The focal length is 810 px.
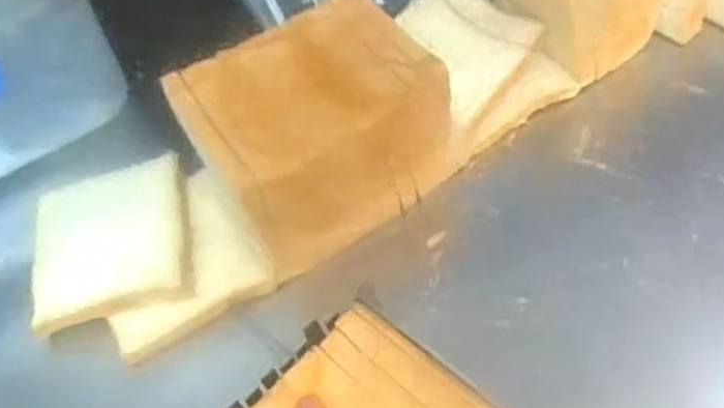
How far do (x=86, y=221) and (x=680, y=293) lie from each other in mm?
432

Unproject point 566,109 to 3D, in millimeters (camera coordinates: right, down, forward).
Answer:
(171, -79, 659)

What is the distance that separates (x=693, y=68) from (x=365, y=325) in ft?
1.317

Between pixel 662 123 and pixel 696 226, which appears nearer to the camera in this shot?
pixel 696 226

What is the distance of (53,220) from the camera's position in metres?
0.635

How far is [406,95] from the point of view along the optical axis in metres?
0.544

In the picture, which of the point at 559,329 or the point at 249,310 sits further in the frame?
the point at 249,310

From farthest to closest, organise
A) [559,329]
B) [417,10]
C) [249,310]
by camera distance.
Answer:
1. [417,10]
2. [249,310]
3. [559,329]

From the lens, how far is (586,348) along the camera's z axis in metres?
0.535

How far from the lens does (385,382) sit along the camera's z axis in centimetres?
43.0

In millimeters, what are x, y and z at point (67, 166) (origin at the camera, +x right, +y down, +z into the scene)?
(-237, -29, 728)

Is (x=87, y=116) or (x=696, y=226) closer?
(x=696, y=226)

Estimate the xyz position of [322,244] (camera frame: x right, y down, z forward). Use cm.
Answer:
(-2.6, 3.1, 60.1)

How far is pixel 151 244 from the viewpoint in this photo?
0.618 m

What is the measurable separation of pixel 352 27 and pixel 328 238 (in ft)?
0.494

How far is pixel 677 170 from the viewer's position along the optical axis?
0.603 meters

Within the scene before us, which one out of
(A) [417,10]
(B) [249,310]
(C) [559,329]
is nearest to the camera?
(C) [559,329]

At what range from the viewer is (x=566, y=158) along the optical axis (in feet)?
2.051

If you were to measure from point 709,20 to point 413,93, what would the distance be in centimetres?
30.9

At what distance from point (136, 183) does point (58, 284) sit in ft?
0.291

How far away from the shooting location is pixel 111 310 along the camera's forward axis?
1.955ft

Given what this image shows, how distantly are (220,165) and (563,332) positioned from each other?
25.5 centimetres

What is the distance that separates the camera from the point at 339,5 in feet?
1.967
